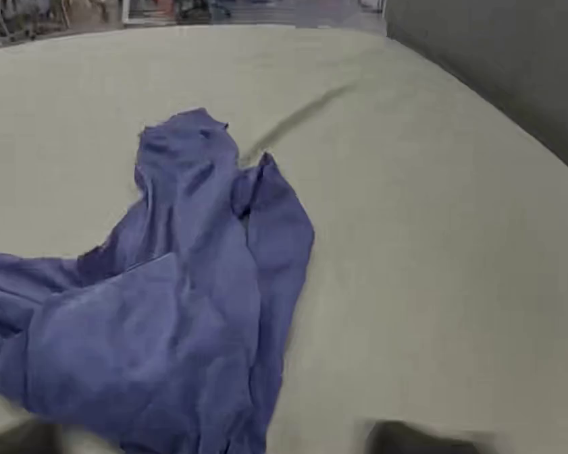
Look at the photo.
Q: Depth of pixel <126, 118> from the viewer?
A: 55.3 cm
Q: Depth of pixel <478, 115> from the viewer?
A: 71.2 cm
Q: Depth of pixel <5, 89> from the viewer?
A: 69.6 cm
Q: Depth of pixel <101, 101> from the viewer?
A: 61.0 cm
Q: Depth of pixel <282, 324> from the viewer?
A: 26.8 cm
